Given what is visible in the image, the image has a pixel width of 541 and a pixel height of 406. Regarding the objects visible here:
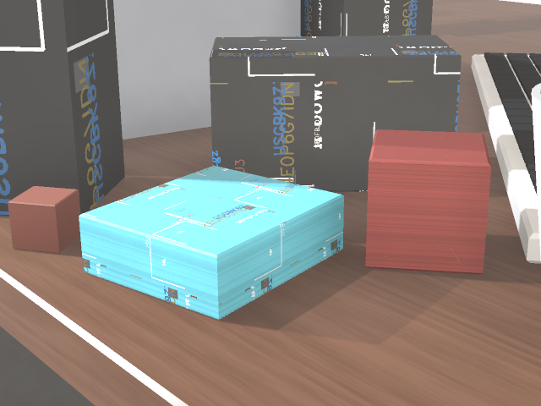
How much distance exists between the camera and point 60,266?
0.386m

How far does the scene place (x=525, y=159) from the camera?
18.67 inches

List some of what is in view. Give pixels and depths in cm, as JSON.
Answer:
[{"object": "cube", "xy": [45, 219], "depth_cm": 39.5}]

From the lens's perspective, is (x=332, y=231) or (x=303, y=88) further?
(x=303, y=88)

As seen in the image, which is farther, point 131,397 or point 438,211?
point 438,211

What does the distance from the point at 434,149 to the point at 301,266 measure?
75mm

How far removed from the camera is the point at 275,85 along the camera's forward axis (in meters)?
0.456

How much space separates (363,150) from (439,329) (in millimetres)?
159

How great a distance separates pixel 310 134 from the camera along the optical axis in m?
0.465

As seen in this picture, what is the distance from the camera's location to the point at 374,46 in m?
0.476

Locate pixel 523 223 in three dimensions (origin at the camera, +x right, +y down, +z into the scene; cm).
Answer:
(11.3, 0.9, 39.7)

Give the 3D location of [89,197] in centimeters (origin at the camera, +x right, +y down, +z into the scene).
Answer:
(-9.1, -0.3, 44.8)

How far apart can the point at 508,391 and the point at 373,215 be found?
10.6 cm

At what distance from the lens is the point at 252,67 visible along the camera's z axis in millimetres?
453

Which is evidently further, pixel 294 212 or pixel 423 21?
pixel 423 21

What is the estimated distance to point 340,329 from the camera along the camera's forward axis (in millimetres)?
329

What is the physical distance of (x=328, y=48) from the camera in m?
0.473

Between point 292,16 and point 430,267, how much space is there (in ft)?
0.954
